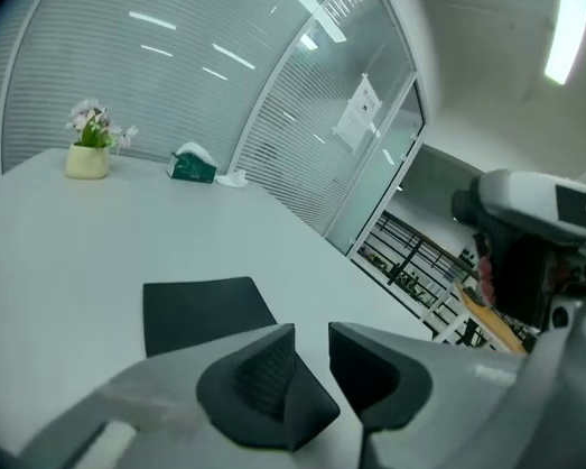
- Point to a flat black rectangular notebook. It may not be in the frame, in which case answer "N/A".
- x=206, y=311
- Depth to the dark green tissue box, please. [cm] Roughly is fine. It may not be in the frame, in which case answer "N/A".
- 49 centimetres
- Point to a loose white tissue. It may not be in the frame, in which case answer "N/A".
- x=233, y=180
